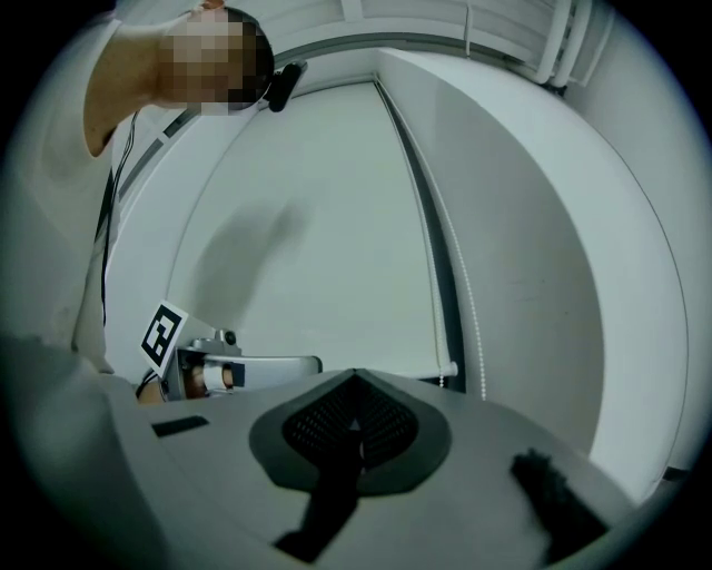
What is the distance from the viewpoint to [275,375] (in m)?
0.117

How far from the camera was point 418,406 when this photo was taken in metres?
0.060

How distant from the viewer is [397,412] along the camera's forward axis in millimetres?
65

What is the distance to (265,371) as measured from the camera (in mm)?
116

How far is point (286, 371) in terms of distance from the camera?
12.1 centimetres
